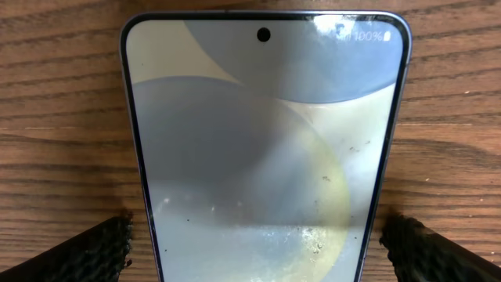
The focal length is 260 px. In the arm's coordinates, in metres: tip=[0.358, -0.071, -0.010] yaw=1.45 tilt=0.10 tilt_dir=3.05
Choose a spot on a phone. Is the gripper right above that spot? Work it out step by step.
Phone: pixel (264, 88)
Going straight down, the gripper lands at: (248, 231)
Error right in the picture ≈ 0.004 m
Error up in the picture ≈ 0.053 m
Picture right, in the arm's axes = (cos(yaw), sin(yaw)) = (cos(1.45), sin(1.45)) = (0.121, 0.993)
Picture up, in the arm's axes = (-sin(yaw), cos(yaw)) = (-0.993, 0.121)
Move = error right * picture right + error up * picture up = 0.004 * (0.121, 0.993) + 0.053 * (-0.993, 0.121) = (-0.052, 0.010) m
New position = tip + move = (0.358, -0.071) + (-0.052, 0.010) = (0.306, -0.061) m
Length of the move = sqrt((-0.052)^2 + 0.010^2) = 0.053 m
Lined up (within 0.02 m)? 0.053 >= 0.02, so no
